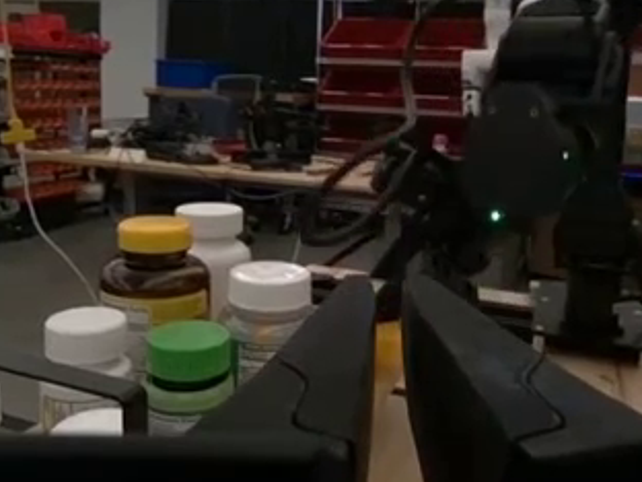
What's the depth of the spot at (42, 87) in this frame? Around 4299 millimetres.
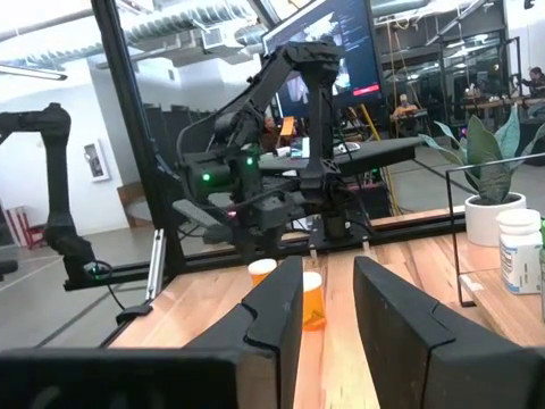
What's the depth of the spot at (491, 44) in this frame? Around 4210 millimetres.
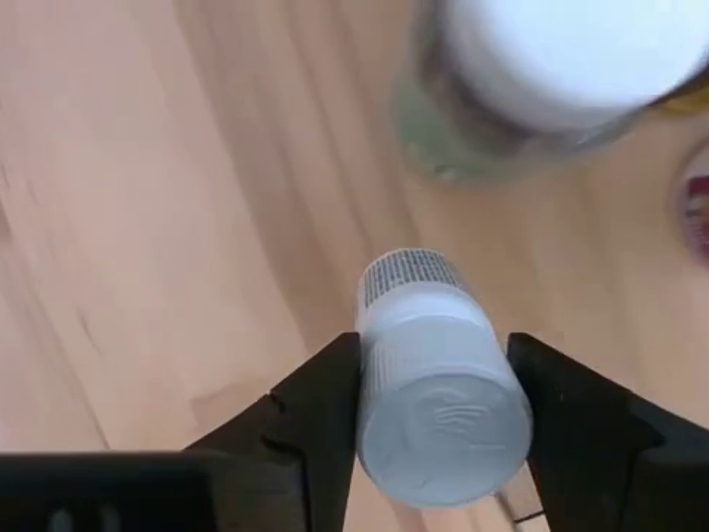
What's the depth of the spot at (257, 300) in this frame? Around 244 millimetres.
